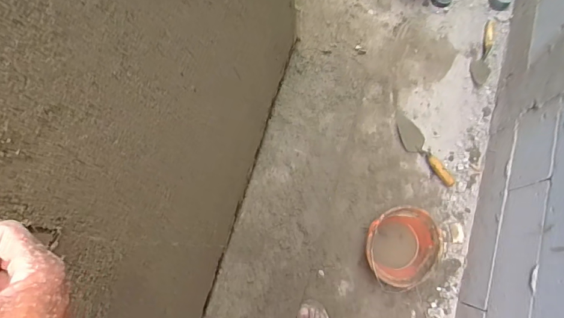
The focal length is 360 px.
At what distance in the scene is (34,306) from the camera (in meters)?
0.23

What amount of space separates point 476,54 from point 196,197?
4.164 ft

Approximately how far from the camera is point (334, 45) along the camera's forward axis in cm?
149.3

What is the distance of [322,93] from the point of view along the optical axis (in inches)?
55.98

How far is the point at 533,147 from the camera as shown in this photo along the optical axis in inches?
39.73

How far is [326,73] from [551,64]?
72.9 cm

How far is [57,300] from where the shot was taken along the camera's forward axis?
0.24 metres

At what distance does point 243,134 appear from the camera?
3.326 feet

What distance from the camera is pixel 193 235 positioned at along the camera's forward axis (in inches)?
31.24

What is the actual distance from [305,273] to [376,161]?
49.1 centimetres

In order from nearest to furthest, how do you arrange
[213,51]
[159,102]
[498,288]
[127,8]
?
[127,8] < [159,102] < [213,51] < [498,288]

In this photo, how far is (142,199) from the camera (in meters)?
0.54

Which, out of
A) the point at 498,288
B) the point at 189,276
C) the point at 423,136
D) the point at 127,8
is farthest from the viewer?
the point at 423,136

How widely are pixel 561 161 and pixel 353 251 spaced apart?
0.67 meters

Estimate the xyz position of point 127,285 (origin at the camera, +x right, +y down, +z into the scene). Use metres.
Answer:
(-0.245, 0.200, 0.568)

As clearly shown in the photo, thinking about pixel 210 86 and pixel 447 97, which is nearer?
pixel 210 86

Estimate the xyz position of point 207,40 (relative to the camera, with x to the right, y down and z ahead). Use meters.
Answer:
(-0.125, -0.198, 0.601)

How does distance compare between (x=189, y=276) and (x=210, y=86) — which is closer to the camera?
(x=210, y=86)

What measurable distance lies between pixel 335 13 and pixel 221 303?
1.24 metres

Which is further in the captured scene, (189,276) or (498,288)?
(498,288)

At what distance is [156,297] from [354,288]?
2.487 feet

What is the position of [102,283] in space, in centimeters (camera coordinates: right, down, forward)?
(-24.6, 17.0, 49.2)

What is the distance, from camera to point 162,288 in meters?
0.72
